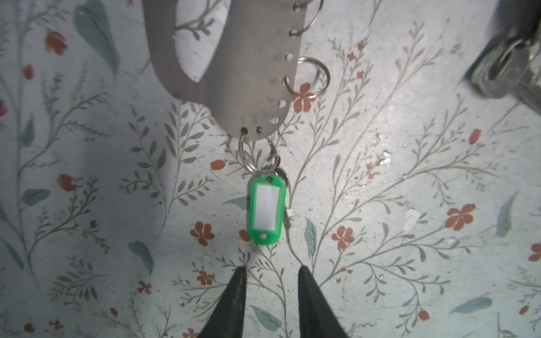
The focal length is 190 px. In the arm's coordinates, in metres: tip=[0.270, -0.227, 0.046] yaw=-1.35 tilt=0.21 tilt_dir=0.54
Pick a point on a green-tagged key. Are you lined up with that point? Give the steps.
Green-tagged key: pixel (265, 210)
Where the gripper would land: (272, 236)
Offset right in the image ~ -0.004 m
Offset up in the image ~ 0.017 m
Image right, in the arm's axes = (cos(yaw), sin(yaw)) = (cos(-1.35), sin(-1.35)) = (0.219, -0.976)
Image up, in the arm's axes = (-sin(yaw), cos(yaw)) = (0.976, 0.219)
Move = offset right * image right + offset up * image up = -0.004 * (0.219, -0.976) + 0.017 * (0.976, 0.219) = (0.016, 0.008) m
Target = tip + move = (0.270, -0.227) + (0.016, 0.008) = (0.286, -0.219) m
Length of the move = sqrt(0.016**2 + 0.008**2) = 0.018 m
Lined up (within 0.02 m)? 0.018 < 0.02, so yes
